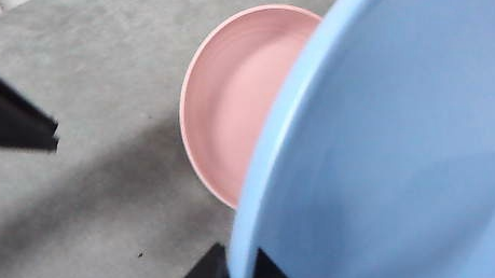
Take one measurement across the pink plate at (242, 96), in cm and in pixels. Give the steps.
Real span ≈ 17.2 cm
Opposite edges: (196, 173), (271, 5)
Span in pixels = √((271 − 196)² + (173 − 5)²) = 184 px
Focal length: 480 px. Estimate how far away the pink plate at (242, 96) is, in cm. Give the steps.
Depth = focal length × real span / span in pixels = 480 × 17.2 / 184 = 44.9 cm
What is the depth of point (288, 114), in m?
0.096
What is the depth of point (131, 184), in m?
0.526
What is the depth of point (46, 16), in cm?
72.9
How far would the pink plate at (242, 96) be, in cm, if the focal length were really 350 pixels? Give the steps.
Depth = focal length × real span / span in pixels = 350 × 17.2 / 184 = 32.7 cm
